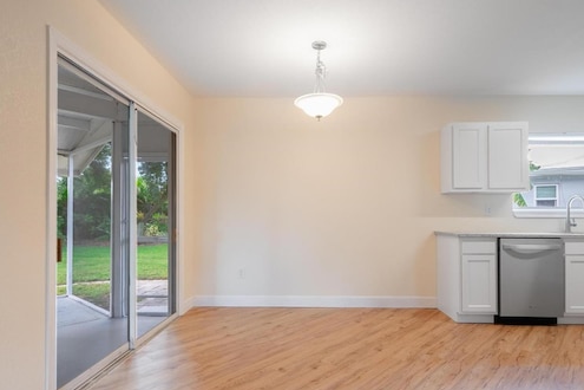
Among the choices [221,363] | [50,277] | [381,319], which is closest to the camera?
[50,277]

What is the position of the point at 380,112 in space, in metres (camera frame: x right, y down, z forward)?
(1.15, -1.05, 4.48)

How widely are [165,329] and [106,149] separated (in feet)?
6.14

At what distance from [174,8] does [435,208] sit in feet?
11.7

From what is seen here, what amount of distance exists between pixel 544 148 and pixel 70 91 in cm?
519

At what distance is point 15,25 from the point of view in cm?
184

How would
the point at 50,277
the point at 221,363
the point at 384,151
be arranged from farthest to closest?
the point at 384,151
the point at 221,363
the point at 50,277

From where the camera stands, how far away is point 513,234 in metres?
3.66

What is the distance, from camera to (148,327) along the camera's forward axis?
11.1 feet

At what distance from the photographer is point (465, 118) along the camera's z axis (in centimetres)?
441

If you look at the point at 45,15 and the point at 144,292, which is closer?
the point at 45,15

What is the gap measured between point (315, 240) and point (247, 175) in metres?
1.23

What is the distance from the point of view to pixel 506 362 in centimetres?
260

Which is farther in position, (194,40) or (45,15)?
(194,40)

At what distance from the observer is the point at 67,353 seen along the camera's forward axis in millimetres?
2458

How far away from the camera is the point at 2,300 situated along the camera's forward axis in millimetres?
1681

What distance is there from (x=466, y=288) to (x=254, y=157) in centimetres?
296

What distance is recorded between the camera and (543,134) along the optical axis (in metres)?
4.36

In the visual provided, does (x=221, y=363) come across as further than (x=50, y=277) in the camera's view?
Yes

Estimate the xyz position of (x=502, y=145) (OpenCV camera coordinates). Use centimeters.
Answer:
(247, -57, 400)

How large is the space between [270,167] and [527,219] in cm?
333

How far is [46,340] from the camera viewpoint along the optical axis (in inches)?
76.3

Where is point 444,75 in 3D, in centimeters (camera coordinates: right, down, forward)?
(166, -130, 378)
